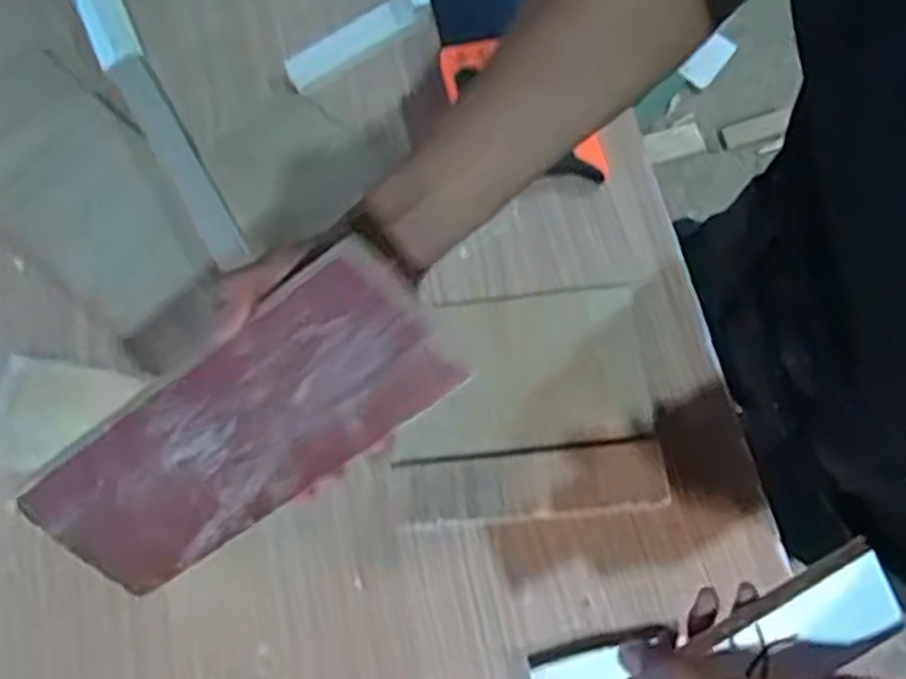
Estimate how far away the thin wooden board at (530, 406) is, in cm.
66.7
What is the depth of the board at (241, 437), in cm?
44.0
